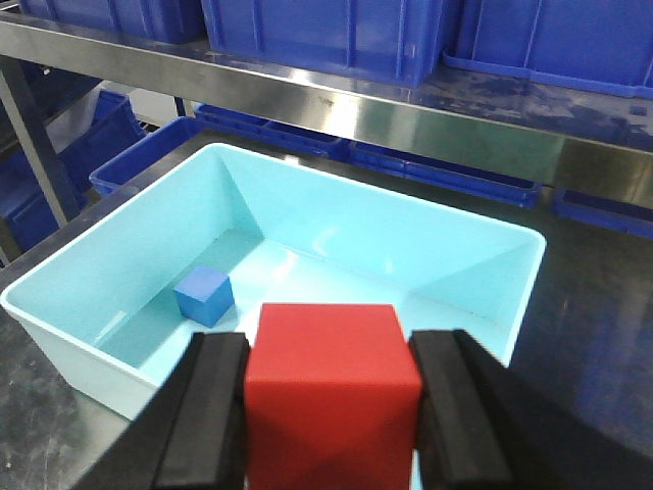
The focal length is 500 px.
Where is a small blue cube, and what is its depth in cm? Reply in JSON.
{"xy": [205, 296], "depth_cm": 41.9}
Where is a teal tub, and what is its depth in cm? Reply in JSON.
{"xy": [61, 307], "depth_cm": 38.2}
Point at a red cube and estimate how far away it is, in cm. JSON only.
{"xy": [329, 357], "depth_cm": 10.3}
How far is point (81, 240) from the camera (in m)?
0.38
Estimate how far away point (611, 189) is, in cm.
51.0
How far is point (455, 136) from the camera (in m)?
0.56
